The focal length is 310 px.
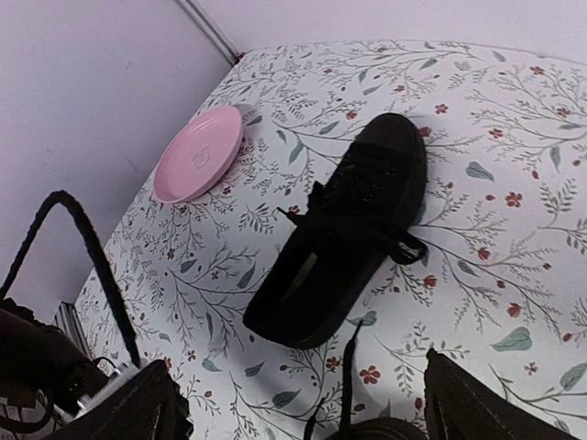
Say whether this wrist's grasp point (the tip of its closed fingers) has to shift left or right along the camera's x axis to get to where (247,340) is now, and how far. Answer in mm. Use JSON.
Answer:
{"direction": "left", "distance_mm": 51}

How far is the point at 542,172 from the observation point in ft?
0.751

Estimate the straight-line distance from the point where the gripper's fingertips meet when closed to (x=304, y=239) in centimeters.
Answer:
16.8

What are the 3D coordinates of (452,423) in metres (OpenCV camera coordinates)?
(0.050, 0.065, 0.075)

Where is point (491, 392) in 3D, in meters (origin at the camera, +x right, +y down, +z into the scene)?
(0.052, 0.046, 0.063)

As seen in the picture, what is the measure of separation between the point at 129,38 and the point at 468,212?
68.7cm

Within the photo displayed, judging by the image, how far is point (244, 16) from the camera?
21.97 inches

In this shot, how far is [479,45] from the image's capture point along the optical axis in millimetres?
336

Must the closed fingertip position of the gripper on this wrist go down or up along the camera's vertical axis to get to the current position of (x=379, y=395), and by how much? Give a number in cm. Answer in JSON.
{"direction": "down", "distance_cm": 9.2}

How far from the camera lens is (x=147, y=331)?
388mm

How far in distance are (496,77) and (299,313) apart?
0.351 m

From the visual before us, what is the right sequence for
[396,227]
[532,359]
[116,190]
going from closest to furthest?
[532,359] < [396,227] < [116,190]

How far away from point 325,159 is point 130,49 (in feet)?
1.665

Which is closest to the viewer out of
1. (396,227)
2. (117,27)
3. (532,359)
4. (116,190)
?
(532,359)

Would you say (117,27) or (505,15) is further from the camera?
(117,27)

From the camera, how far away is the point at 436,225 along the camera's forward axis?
265 millimetres

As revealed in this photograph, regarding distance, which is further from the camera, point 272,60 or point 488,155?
point 272,60

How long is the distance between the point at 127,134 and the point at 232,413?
591mm

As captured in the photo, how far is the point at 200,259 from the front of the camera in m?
0.399

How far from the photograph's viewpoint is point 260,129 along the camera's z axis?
0.471 m

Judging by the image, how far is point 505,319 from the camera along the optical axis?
0.650ft

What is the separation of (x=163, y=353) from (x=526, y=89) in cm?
55.1

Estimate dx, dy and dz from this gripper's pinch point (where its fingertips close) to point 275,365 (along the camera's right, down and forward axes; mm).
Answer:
(-20, 89, 185)

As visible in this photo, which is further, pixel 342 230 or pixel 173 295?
pixel 173 295

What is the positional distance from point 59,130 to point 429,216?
0.661 m

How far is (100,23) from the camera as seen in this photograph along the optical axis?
1.526 feet

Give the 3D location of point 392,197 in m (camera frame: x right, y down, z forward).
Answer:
(0.085, -0.018, 0.264)
